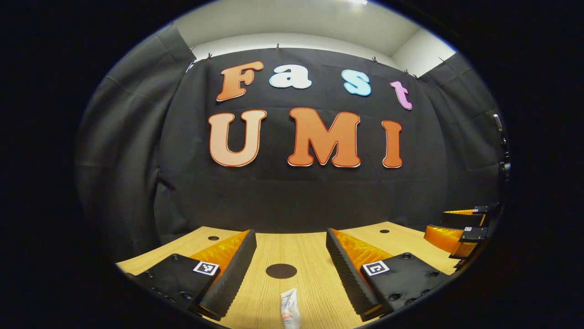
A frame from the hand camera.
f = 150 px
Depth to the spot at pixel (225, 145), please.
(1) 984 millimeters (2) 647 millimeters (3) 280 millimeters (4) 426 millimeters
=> 2
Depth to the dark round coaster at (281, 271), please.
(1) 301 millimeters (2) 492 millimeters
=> 1
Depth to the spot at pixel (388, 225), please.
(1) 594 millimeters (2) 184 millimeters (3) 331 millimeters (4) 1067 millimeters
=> 1
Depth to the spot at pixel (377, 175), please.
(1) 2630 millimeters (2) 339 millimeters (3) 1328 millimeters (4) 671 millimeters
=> 4
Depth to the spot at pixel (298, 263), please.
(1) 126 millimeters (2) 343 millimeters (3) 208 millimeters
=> 2
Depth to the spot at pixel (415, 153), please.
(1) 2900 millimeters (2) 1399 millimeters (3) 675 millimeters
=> 3
